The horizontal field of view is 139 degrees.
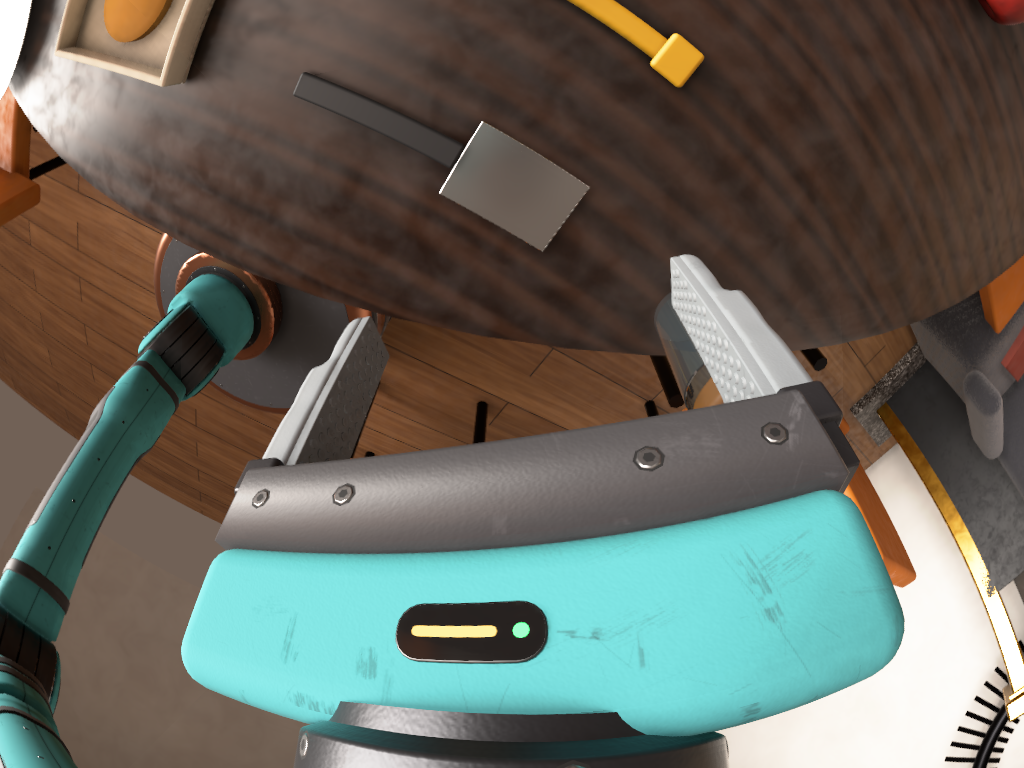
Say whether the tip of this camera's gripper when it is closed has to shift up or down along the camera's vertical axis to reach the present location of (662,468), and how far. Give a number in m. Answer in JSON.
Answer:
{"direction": "down", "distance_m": 0.040}

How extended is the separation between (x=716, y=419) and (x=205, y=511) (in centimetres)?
308.2

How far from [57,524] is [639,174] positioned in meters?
0.685

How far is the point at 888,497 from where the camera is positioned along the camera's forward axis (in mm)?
1645

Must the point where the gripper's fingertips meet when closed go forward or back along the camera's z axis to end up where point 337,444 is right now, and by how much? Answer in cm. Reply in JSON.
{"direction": "back", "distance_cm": 3.4}

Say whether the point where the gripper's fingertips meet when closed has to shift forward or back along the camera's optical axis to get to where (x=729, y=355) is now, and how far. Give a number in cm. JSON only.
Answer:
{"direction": "back", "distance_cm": 5.4}

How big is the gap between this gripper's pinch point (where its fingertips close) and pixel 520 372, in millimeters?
1278

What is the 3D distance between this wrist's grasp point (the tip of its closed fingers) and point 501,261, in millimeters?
218

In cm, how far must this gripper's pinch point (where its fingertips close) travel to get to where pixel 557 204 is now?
20.6

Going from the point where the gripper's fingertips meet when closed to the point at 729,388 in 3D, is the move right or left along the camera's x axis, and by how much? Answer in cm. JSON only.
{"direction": "right", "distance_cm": 5.3}

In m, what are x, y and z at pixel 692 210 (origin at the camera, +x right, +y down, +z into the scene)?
(0.154, -0.148, 0.316)

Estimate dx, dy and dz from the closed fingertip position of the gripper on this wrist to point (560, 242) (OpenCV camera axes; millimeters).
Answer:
(38, -92, 191)

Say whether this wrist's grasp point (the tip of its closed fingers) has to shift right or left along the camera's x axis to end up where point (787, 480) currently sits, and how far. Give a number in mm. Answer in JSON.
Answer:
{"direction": "right", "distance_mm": 36}

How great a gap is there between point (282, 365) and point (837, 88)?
1.049 meters

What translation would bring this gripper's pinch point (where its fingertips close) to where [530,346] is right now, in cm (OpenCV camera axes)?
(5.7, -9.4, 120.9)

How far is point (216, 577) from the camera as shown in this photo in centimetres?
5.6

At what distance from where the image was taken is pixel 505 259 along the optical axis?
1.154 ft

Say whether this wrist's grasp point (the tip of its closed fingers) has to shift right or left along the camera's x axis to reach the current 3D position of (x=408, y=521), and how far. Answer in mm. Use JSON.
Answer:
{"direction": "left", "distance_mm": 18}

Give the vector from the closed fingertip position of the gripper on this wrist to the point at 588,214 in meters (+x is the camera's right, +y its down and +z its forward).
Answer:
(0.060, -0.112, 0.174)

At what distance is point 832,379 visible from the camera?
1.425 m
